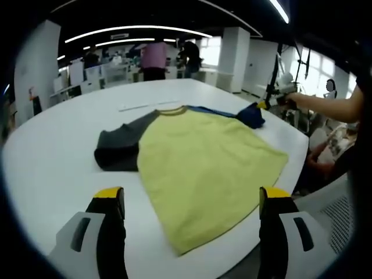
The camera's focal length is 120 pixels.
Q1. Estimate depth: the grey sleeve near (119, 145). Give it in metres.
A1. Somewhere near 0.251 metres.

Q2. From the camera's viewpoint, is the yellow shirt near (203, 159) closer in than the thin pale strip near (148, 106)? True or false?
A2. true

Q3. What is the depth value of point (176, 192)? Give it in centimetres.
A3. The depth is 19.8 centimetres.

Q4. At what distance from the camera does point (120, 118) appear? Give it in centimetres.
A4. Point (120, 118) sits about 39.8 centimetres away.

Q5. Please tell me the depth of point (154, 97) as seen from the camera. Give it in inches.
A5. Around 23.4 inches.

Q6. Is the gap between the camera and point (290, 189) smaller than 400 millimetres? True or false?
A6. true

